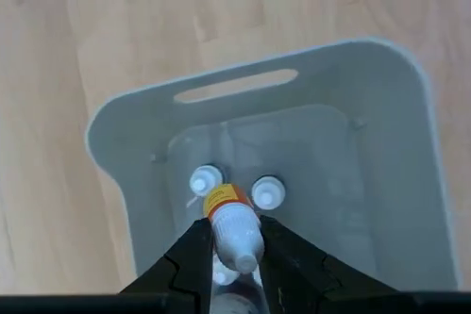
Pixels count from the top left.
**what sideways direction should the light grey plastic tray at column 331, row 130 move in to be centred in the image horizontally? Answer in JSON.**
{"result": "left"}

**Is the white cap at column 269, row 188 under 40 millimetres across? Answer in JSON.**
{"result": true}

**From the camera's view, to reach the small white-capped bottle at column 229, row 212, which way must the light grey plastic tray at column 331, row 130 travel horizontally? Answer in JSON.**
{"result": "left"}

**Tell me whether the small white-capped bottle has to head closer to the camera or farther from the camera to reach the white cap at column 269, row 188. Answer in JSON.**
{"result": "farther"}

